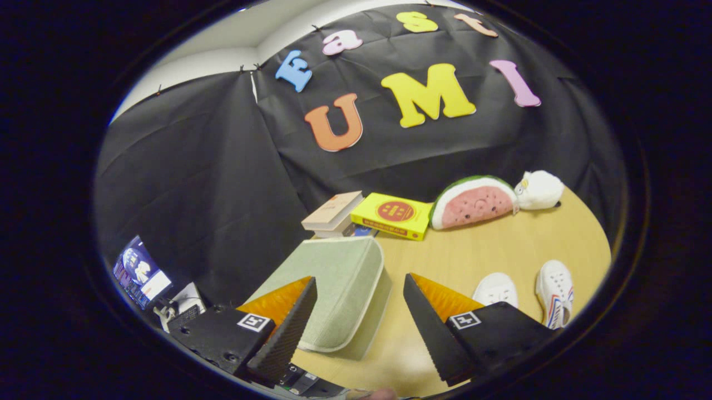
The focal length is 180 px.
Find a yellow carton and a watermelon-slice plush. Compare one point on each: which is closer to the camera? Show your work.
Yellow carton: pixel (396, 215), depth ≈ 57.3 cm
Watermelon-slice plush: pixel (478, 199), depth ≈ 45.3 cm
Compare the depths: 45.3 < 57.3
Closer: watermelon-slice plush
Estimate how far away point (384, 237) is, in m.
0.60
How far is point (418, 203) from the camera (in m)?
0.62
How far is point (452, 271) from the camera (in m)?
0.35
